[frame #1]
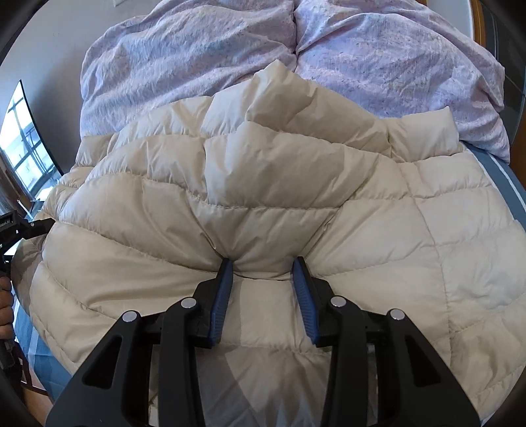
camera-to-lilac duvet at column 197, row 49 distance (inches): 11.0
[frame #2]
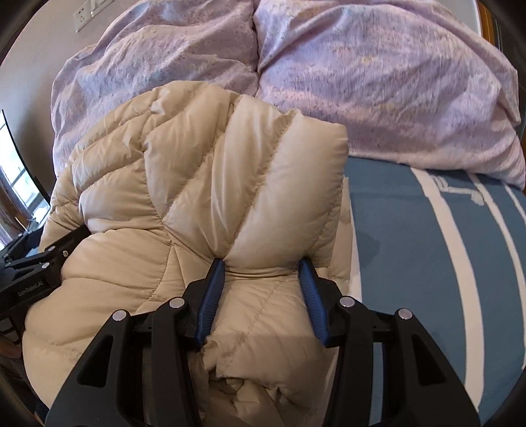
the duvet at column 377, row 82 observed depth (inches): 6.8
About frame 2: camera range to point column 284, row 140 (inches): 3.9
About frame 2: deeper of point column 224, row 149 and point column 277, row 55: point column 277, row 55
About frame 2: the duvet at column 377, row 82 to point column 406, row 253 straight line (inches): 7.7
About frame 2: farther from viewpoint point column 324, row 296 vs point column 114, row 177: point column 114, row 177
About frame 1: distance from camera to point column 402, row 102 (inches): 10.1
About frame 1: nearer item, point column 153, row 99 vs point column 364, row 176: point column 364, row 176
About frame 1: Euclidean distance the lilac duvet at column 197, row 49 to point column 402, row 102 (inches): 15.5
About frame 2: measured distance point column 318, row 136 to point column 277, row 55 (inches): 9.1
